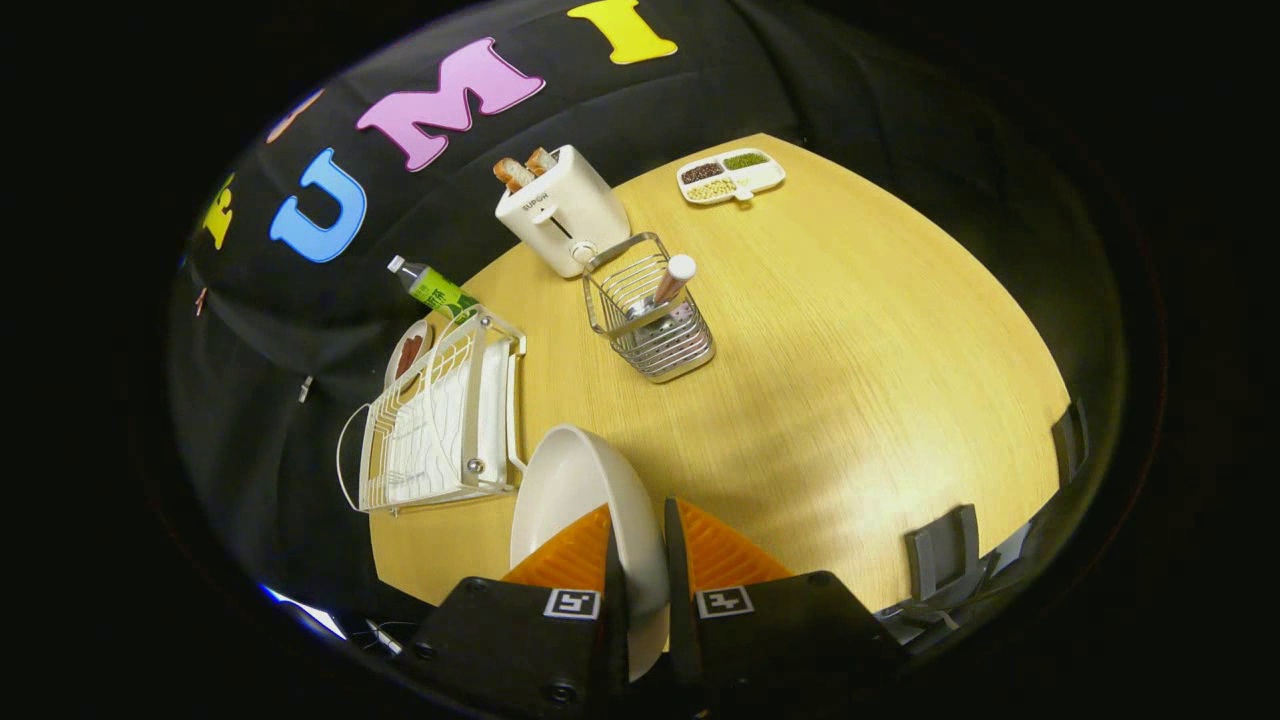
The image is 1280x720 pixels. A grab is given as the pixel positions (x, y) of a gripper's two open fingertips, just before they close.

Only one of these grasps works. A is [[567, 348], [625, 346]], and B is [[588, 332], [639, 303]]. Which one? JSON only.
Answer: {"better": "B", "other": "finger_hits_object"}

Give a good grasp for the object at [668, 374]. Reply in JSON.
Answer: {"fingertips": [[580, 299], [636, 292]]}

